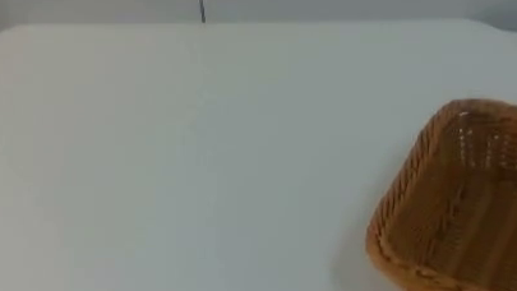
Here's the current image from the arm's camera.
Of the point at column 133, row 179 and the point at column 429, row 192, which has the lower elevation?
It's the point at column 133, row 179.

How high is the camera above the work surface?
It's 425 mm up.

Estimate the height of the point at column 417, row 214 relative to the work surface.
It's 42 mm up.

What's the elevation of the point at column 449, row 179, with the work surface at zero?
It's 25 mm up.

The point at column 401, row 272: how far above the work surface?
Its height is 62 mm.

